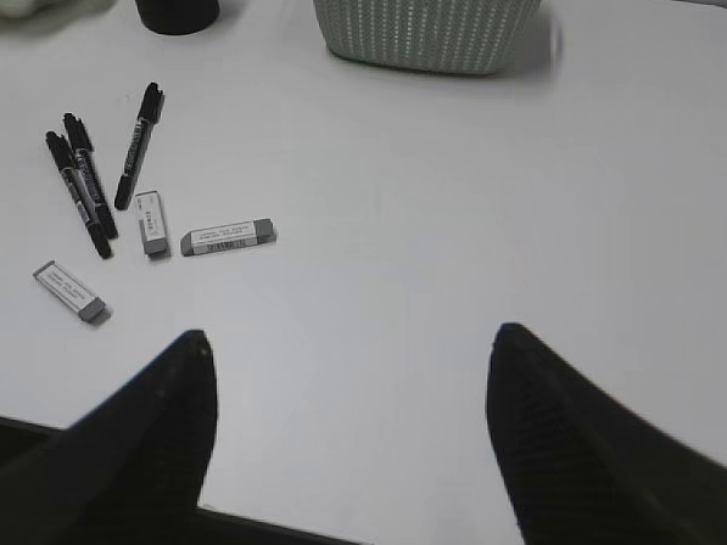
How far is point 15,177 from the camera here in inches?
17.48

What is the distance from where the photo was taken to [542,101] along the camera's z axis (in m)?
0.513

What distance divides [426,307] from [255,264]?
0.119m

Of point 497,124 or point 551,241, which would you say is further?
point 497,124

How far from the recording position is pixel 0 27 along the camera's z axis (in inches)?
21.62

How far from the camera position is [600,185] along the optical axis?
456mm

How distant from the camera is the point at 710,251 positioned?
0.423 meters

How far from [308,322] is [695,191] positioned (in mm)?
311

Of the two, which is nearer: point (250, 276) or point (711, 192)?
point (250, 276)

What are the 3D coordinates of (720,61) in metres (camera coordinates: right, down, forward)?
(0.330, -0.196, 0.551)

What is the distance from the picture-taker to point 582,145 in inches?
18.97

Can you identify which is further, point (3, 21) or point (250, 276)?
point (3, 21)

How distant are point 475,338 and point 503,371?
271 millimetres

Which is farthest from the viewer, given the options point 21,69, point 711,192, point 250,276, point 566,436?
point 21,69

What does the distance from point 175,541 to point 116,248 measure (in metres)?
0.344

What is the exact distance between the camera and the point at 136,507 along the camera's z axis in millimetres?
82

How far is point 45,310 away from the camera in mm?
381

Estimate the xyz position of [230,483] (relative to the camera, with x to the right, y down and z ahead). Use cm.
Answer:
(-7.1, 11.3, 32.5)

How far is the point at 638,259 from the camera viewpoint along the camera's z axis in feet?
1.368

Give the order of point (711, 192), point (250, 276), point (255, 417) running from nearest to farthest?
point (255, 417)
point (250, 276)
point (711, 192)

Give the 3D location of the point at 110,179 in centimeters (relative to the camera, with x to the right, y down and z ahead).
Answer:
(-18.9, -7.0, 44.6)

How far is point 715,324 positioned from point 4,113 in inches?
21.67

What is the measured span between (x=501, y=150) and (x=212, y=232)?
0.236 metres
